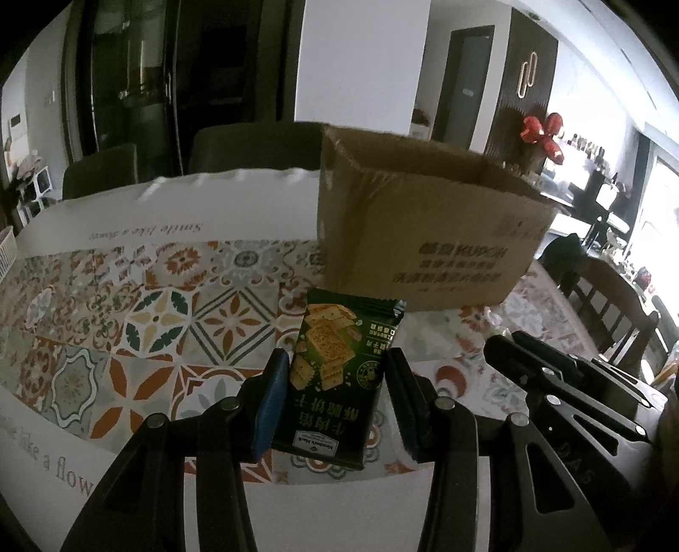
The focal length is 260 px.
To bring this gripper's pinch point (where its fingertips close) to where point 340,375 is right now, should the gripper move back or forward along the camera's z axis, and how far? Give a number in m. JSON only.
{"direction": "back", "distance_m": 0.022}

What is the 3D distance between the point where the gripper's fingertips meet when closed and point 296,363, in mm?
25

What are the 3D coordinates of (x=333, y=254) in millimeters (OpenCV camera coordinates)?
(-3, -29, 222)

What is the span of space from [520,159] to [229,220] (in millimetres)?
2802

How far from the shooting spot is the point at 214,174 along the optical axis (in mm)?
521

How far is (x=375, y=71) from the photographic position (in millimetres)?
925

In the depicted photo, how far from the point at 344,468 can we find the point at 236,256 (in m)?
0.268

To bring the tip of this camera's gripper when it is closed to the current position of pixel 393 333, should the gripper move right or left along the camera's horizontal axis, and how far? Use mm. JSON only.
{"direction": "right", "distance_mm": 26}

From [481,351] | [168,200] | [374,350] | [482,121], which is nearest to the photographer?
[374,350]

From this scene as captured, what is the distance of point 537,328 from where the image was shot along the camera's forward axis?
27.2 centimetres

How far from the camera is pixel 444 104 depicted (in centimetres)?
249.8

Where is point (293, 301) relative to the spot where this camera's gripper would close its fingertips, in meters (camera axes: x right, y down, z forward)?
(-0.044, -0.022, 0.139)

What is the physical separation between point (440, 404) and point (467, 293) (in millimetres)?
222

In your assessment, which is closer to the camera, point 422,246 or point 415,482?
point 415,482

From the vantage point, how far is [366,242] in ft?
0.635

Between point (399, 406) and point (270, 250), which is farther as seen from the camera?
point (270, 250)

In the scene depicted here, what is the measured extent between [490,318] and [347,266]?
0.201 metres

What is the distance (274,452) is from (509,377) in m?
0.164

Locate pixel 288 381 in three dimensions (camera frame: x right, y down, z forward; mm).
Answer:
(-21, 41, 109)

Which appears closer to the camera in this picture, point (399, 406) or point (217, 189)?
point (399, 406)

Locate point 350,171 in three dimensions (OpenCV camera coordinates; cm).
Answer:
(0.9, -7.6, 15.9)

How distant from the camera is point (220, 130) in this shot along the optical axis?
0.504 metres

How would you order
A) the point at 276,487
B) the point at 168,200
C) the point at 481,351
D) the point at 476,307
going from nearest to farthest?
the point at 276,487 → the point at 481,351 → the point at 476,307 → the point at 168,200

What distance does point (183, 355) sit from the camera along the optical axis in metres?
0.206

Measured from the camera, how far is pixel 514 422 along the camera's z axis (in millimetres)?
60

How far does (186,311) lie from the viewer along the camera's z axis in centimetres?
24.3

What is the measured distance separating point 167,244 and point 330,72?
1.145m
